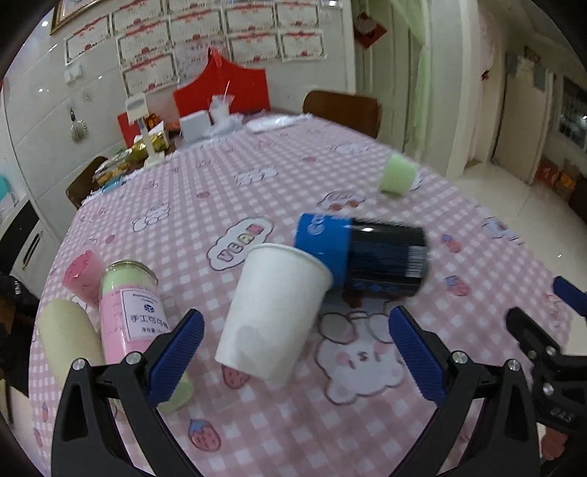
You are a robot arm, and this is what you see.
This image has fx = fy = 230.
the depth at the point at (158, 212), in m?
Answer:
Its depth is about 0.346 m.
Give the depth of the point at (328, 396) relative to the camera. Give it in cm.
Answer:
The camera is 14.2 cm from the point at (328, 396).
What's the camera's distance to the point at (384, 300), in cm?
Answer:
Looks like 19.6 cm.
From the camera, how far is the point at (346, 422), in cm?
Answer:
Roughly 12.4 cm.
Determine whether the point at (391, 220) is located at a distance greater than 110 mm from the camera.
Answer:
Yes.
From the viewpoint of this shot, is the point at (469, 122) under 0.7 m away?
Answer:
No.
